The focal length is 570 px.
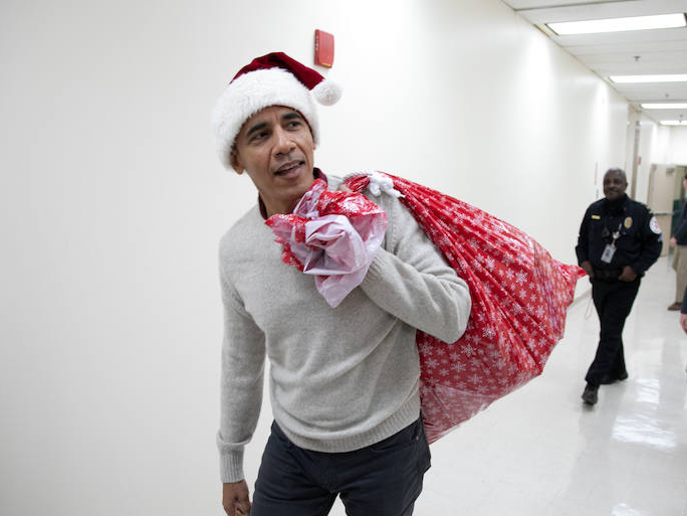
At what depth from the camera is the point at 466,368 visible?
1.25m

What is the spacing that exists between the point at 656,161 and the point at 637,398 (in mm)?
11007

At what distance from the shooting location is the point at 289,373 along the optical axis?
4.12 ft

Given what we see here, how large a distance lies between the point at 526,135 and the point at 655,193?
859 centimetres

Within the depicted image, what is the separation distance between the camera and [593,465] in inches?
118

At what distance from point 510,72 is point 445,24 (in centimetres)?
141

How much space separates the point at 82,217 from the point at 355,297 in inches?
42.0

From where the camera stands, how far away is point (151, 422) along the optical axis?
2.07 m

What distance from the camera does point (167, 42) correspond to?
196 centimetres

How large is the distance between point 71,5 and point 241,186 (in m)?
0.86

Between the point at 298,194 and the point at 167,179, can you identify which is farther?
the point at 167,179

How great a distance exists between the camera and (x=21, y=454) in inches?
67.3

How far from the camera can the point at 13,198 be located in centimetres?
163

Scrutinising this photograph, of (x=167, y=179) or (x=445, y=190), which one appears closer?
(x=167, y=179)

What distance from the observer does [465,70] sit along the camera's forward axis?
412 centimetres

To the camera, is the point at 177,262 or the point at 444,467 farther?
the point at 444,467

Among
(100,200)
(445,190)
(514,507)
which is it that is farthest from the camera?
(445,190)

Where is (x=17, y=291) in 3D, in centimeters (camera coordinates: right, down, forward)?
(-93, 9, 166)

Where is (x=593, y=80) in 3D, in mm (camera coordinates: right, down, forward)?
(3399, -2406, 7632)

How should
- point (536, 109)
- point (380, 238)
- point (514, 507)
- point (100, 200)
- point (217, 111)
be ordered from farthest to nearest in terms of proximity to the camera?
1. point (536, 109)
2. point (514, 507)
3. point (100, 200)
4. point (217, 111)
5. point (380, 238)

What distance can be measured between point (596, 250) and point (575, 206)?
374 centimetres

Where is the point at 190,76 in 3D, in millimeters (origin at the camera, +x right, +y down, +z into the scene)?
(-545, -645, 2050)

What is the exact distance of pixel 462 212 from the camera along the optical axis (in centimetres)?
128
